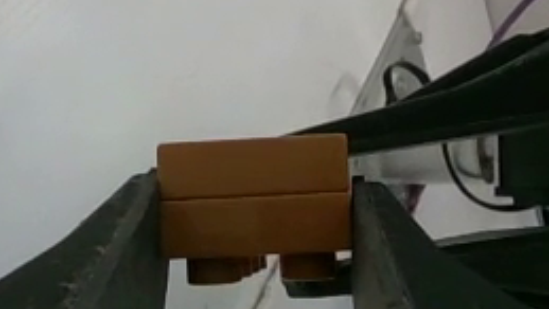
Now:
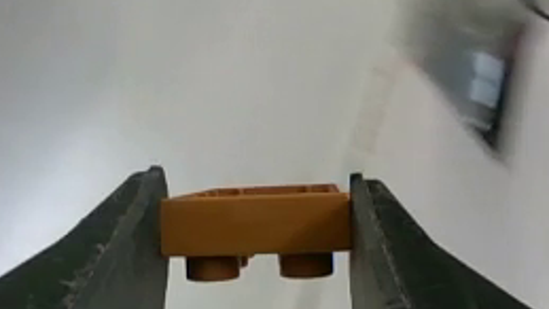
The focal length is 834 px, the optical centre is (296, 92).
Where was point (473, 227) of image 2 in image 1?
out of view
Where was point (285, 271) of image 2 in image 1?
moved
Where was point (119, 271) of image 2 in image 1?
on the gripper
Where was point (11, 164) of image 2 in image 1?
out of view
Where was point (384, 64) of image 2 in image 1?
hidden
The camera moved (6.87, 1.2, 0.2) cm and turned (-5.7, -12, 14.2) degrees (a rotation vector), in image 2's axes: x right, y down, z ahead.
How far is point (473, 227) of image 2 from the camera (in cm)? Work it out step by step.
Match in image 1: out of view, so can't triangulate
Estimated depth ≈ 52.6 cm
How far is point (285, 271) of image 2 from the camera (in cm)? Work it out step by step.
Match in image 1: it moved, so can't triangulate
Estimated depth ≈ 13.7 cm
